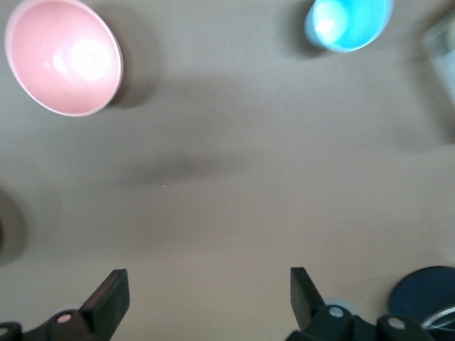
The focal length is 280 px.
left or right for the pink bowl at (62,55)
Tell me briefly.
Left for the pink bowl at (62,55).

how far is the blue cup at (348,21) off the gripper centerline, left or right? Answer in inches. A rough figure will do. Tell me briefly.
About 7 in to the right.

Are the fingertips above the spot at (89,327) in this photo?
Yes.

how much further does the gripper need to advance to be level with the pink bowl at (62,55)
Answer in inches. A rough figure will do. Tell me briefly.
9 in from the fingertips.

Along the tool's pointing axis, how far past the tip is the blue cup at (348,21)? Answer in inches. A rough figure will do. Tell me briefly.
About 8 in.

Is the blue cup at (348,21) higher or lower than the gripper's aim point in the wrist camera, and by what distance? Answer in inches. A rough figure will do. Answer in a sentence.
That's 9 in up, gripper frame.

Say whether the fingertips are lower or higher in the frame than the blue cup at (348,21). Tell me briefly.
In the frame, the fingertips appear lower than the blue cup at (348,21).

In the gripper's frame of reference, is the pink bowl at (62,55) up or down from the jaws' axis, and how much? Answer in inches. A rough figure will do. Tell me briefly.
A correction of 8 in up.

